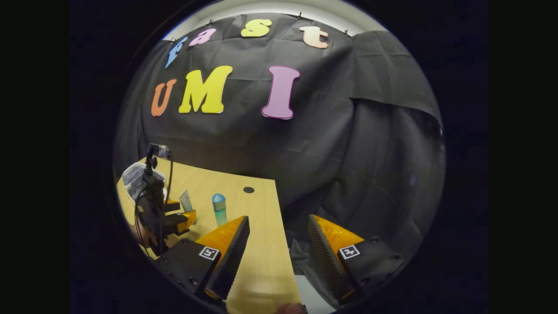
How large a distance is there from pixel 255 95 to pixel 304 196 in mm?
798

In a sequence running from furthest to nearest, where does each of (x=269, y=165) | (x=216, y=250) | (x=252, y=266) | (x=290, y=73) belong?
(x=269, y=165) → (x=290, y=73) → (x=252, y=266) → (x=216, y=250)

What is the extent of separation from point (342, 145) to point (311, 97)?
402 millimetres

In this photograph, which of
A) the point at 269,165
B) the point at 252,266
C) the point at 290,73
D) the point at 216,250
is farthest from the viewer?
the point at 269,165

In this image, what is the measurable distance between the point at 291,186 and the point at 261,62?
905 millimetres

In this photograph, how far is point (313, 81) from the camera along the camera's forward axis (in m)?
0.653

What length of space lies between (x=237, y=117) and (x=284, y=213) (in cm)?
82.8

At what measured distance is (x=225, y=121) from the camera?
0.727 metres

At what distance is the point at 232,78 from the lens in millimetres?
619

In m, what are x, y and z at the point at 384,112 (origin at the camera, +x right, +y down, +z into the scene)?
(0.616, -0.370, 0.581)

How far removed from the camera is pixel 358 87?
0.678m

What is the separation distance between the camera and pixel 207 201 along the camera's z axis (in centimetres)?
57.7

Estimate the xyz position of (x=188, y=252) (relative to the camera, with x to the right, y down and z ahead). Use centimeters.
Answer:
(-5.7, 6.0, 6.3)

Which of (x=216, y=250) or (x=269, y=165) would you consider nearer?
(x=216, y=250)

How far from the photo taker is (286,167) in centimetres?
87.8

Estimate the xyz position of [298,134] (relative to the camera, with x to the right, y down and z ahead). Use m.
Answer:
(0.125, -0.231, 0.793)

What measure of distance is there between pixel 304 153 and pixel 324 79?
1.785 ft

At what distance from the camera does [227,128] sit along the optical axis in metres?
0.744

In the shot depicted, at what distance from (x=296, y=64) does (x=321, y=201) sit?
42.06 inches

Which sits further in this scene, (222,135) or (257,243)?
(222,135)

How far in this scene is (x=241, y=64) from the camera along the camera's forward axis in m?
0.582

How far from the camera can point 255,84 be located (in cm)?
64.1
